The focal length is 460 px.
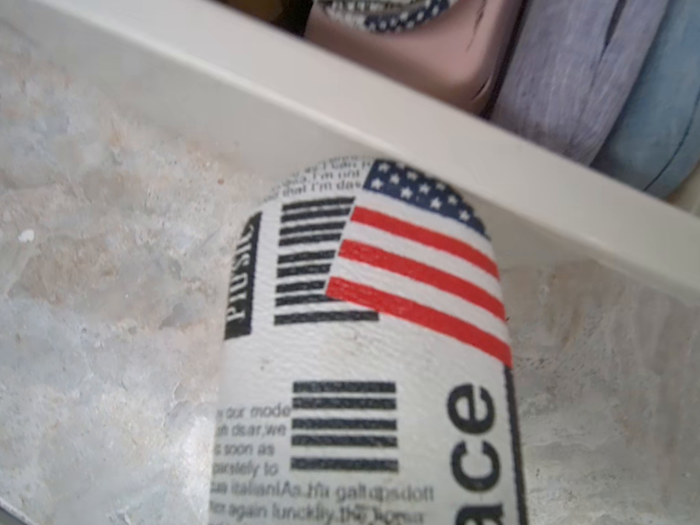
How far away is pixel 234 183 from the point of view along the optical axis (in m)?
0.283

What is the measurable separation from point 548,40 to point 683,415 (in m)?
0.227

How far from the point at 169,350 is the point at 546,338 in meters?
0.222

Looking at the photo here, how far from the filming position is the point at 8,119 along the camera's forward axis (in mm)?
293

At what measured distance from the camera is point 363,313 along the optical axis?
0.075m

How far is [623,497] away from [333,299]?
0.872ft

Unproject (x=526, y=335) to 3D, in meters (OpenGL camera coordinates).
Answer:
(0.104, -0.041, -0.265)

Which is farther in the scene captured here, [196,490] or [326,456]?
[196,490]

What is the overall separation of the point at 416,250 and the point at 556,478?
0.775 ft

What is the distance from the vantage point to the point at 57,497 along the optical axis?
10.42 inches

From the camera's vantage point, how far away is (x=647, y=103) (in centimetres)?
14.1

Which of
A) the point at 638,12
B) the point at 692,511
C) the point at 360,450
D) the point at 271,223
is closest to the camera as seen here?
the point at 360,450

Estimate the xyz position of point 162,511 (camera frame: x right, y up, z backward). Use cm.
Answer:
(-10.8, -13.5, -26.1)

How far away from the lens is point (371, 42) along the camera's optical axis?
0.487ft

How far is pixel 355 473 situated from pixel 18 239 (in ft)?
0.982

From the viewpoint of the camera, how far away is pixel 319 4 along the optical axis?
14.8 cm

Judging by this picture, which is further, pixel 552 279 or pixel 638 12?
pixel 552 279

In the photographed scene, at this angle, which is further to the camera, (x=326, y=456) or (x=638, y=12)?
(x=638, y=12)

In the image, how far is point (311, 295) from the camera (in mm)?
78

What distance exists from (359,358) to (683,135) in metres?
0.133

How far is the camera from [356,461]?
0.064m

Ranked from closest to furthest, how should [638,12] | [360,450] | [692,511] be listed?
[360,450]
[638,12]
[692,511]

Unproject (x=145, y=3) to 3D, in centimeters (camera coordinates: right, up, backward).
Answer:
(-4.1, 4.8, -9.7)
